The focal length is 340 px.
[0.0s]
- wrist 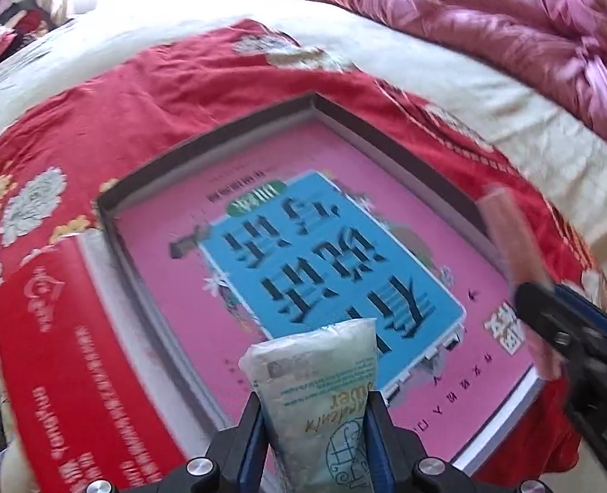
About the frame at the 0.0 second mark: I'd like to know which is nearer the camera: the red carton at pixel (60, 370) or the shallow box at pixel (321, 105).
the red carton
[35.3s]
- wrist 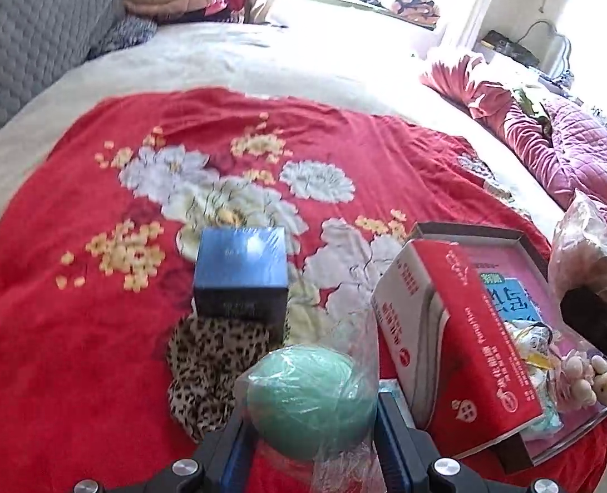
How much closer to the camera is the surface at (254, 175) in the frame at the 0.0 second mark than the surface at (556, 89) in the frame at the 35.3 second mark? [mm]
1736 mm
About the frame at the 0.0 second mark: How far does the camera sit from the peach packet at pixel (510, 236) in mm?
~135 mm
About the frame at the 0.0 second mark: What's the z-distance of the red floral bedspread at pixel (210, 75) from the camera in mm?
~378 mm
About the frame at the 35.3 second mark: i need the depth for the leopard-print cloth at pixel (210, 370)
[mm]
~246 mm
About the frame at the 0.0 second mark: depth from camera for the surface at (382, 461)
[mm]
~69 mm
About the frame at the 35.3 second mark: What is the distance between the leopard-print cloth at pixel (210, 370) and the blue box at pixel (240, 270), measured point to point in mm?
~82 mm
